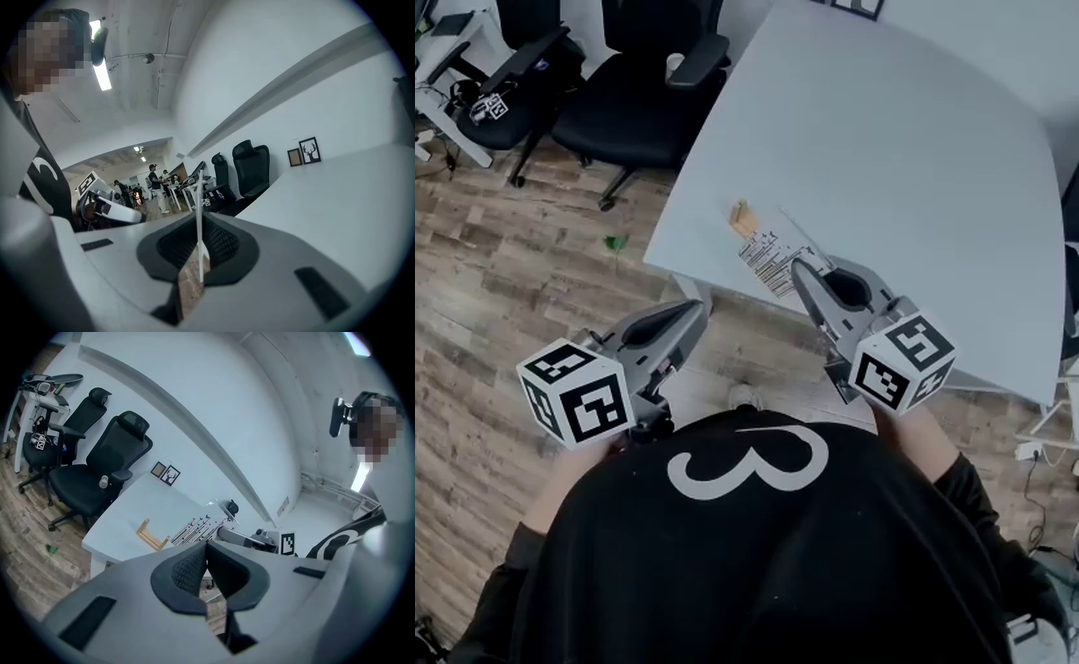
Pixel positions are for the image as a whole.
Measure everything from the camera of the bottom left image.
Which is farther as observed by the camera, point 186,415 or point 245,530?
point 245,530

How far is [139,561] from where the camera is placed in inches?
2.31

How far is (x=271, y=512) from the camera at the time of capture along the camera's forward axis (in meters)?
1.949

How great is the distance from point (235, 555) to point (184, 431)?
115.4 cm

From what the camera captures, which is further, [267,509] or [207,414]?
[267,509]

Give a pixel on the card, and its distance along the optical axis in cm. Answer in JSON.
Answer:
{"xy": [199, 526], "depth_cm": 19.6}

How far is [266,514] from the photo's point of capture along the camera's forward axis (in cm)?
200.2

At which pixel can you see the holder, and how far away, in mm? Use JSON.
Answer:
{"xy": [149, 534], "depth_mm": 278}

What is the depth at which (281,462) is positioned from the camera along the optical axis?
1505 mm

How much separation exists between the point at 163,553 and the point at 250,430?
1.444m

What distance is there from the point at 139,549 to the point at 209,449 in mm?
1135

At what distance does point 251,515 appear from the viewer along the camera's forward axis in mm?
1875

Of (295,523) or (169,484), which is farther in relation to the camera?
(295,523)

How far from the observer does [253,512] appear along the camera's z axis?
1.860 m

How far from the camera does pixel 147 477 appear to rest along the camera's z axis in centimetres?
78.1

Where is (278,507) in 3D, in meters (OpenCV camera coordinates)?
(1.730, 0.263, 2.037)

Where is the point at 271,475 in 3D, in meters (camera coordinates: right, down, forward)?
(1.131, -0.364, 1.506)

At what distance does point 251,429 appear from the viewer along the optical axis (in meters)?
1.046

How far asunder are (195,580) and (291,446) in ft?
8.208
